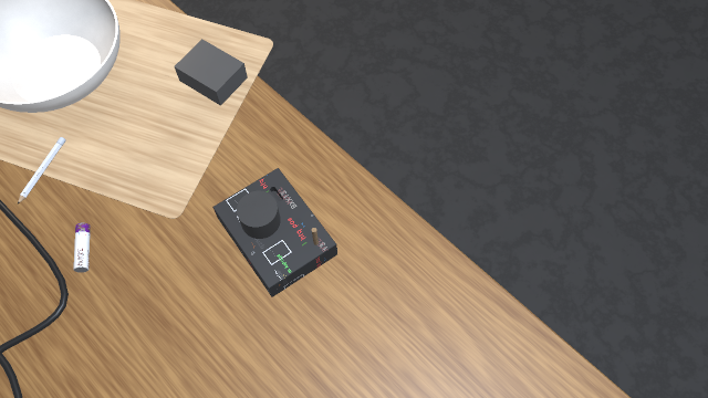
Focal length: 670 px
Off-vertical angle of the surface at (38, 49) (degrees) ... 89°
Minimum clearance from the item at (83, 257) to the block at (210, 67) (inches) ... 7.7in
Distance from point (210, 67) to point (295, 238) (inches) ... 9.4in
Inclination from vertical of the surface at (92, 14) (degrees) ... 38°
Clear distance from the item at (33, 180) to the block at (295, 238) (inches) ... 7.9in
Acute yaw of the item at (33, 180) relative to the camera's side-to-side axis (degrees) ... 68°
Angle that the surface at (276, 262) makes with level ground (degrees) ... 0°
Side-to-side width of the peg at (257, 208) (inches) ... 1.6in
